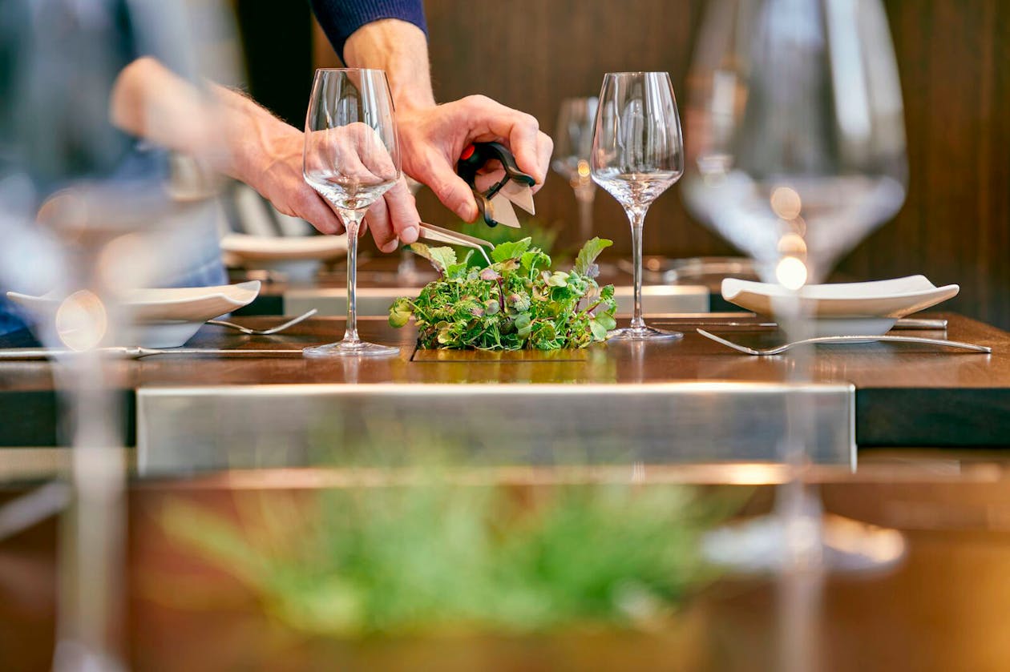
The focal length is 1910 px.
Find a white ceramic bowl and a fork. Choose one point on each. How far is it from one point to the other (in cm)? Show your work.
White ceramic bowl: at (160, 311), depth ≈ 148.1 cm
Fork: at (844, 339), depth ≈ 145.4 cm
Offset across the image ≈ 52.6 cm
Depth offset = 148.1 - 145.4 = 2.7 cm
Total distance = √(offset across the image² + depth offset²) = √(52.6² + 2.7²) = 52.7 cm
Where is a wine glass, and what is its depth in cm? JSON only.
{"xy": [352, 169], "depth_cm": 144.4}
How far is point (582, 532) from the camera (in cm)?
80.7
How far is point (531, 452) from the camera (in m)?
1.293
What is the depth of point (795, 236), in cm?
92.1
